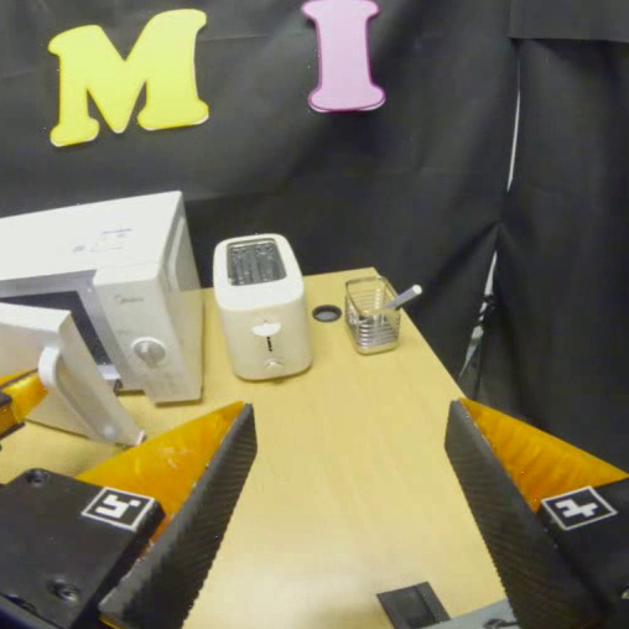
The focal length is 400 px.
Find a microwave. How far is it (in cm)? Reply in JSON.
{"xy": [61, 294], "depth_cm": 39.2}
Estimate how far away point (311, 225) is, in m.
0.923
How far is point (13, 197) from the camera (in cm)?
67.3
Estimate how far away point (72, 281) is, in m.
0.389
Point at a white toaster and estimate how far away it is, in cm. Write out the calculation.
Pixel: (259, 285)
Opposite edges: (219, 313), (304, 299)
Apparent span = √((304 − 219)² + (313 − 299)²) = 86 px
True span ≈ 11.2 cm
Depth = focal length × true span ÷ apparent span = 400 × 11.2 ÷ 86 = 52.1 cm
